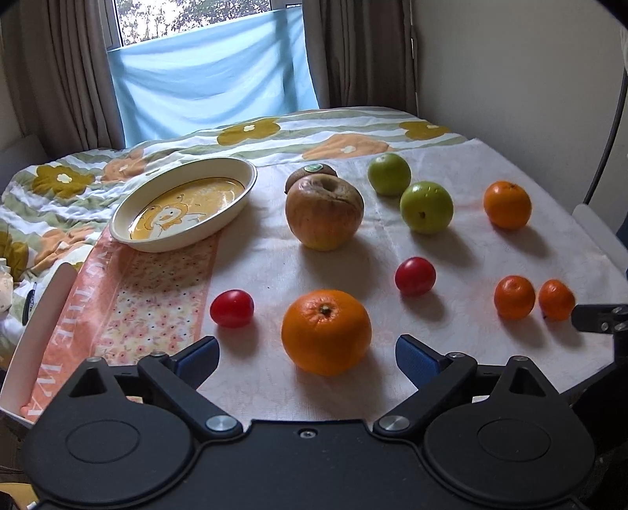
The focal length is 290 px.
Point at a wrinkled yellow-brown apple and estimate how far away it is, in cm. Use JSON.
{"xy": [324, 212], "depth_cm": 23.6}
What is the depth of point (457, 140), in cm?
80.7
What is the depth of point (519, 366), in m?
0.077
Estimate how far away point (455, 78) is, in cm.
94.1
